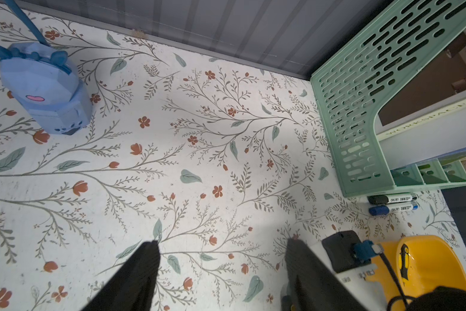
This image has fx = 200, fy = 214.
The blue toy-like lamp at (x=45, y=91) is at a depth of 178 mm.
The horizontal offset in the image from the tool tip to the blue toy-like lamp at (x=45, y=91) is 155 mm to the left.
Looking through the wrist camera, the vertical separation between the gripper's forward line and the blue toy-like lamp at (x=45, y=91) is 41 mm up.
